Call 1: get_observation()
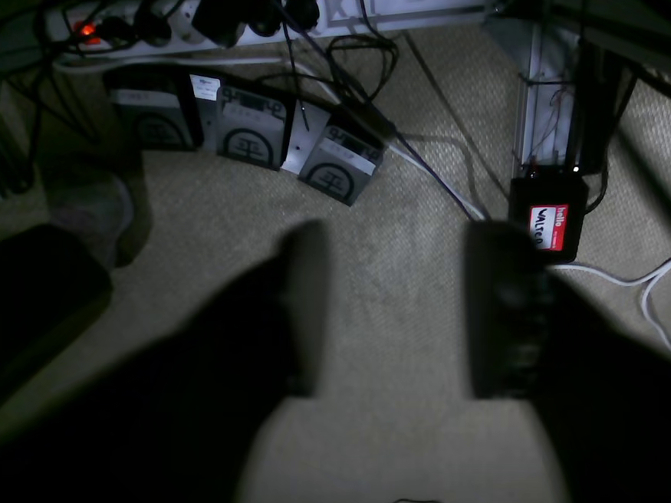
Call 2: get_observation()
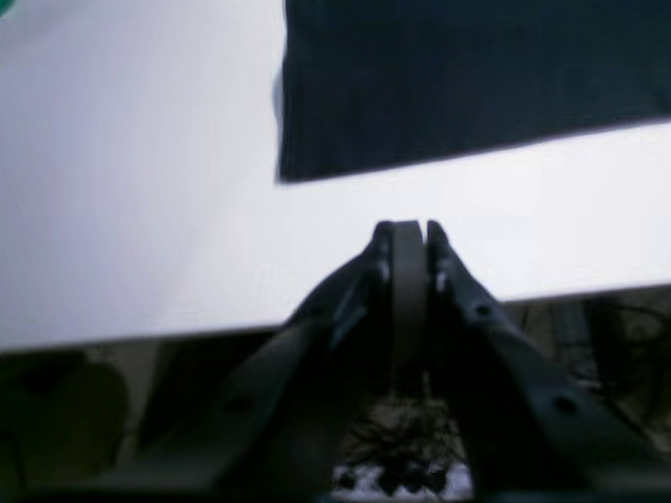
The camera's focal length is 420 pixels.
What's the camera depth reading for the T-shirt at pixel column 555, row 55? 0.255 m
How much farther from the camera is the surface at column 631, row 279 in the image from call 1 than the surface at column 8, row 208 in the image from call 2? 0.391 m
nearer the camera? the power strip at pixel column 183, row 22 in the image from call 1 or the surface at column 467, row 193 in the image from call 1 the power strip at pixel column 183, row 22 in the image from call 1
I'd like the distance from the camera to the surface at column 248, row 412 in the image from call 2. 0.063 m
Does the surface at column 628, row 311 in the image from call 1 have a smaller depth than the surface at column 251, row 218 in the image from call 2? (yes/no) no
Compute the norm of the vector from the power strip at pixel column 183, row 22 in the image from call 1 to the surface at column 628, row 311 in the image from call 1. 0.872 m
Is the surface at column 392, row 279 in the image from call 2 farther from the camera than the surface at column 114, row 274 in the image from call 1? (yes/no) no
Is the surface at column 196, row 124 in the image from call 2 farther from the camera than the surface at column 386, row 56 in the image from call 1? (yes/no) no
